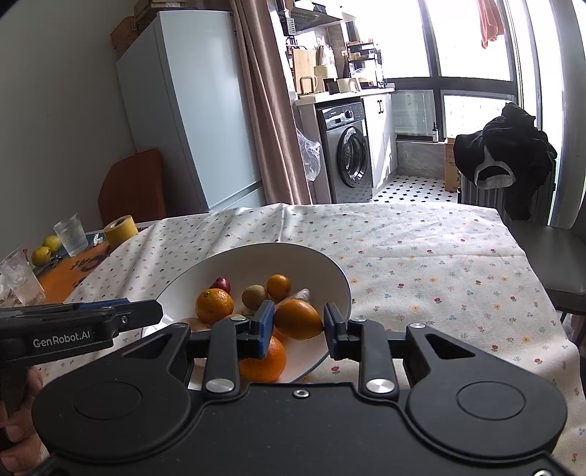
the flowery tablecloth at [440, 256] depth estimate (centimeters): 30.0
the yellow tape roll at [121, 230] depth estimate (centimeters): 50.2
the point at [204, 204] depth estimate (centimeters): 103.6
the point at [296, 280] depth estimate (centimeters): 28.8
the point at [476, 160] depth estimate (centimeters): 87.7
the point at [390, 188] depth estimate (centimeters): 229.7
